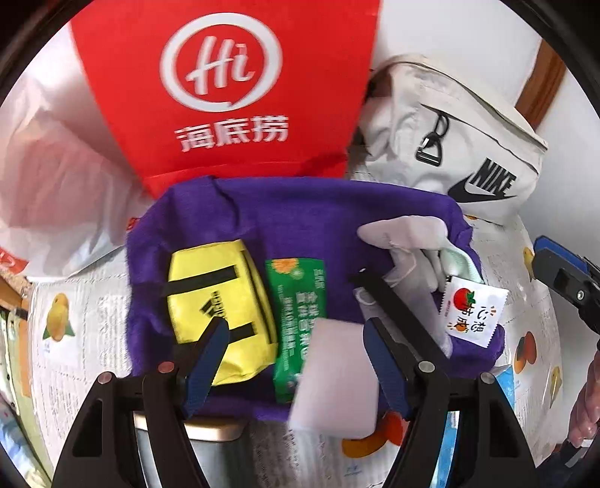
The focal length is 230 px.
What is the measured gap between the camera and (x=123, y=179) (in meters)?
0.192

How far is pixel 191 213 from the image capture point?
0.694ft

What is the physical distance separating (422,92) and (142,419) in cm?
37.6

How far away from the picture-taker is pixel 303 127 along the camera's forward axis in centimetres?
17.3

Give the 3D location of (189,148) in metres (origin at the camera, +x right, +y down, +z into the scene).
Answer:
(-0.097, -0.102, 0.175)

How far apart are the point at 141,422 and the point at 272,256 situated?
18.0 centimetres

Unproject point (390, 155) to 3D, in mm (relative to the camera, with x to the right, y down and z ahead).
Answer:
(109, -122, 230)

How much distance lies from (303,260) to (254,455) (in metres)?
0.186

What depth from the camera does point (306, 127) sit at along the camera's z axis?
173 millimetres

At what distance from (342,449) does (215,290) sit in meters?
0.176

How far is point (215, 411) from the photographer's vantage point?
0.400 ft

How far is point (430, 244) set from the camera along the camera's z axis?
17.8 cm

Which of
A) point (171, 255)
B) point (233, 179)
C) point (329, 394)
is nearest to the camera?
point (329, 394)

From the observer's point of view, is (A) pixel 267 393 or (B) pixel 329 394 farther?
(A) pixel 267 393

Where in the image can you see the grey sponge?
(338,379)

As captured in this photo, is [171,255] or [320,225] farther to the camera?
[320,225]

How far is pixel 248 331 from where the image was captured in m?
0.163

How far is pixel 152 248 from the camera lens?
0.175m
